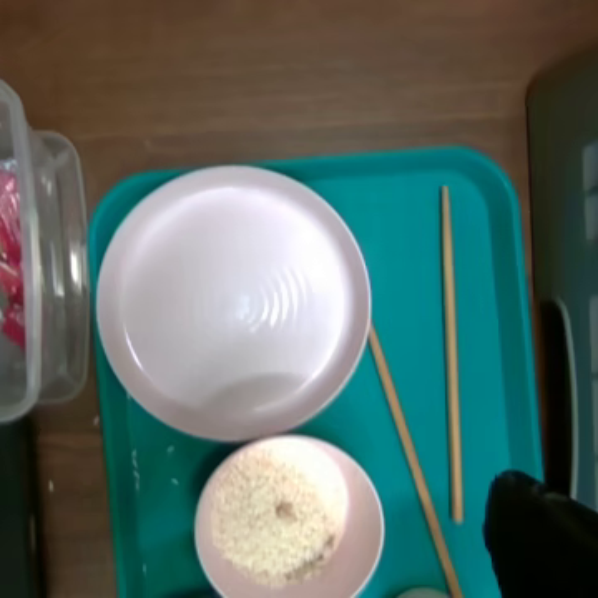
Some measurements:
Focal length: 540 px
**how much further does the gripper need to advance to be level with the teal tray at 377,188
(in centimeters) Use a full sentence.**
The approach-axis offset between the TCP and the teal tray at 377,188 is 31.7 centimeters.

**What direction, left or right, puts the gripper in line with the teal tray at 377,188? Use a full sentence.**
In the photo, the teal tray at 377,188 is found to the right of the gripper.

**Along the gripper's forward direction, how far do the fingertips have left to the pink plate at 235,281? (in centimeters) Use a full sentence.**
The fingertips would come level with the pink plate at 235,281 after a forward move of 28.0 centimeters.

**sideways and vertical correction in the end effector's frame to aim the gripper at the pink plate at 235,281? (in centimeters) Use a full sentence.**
Aligning the claw with the pink plate at 235,281 in the gripper's frame takes 0.1 centimeters right and 8.4 centimeters down.

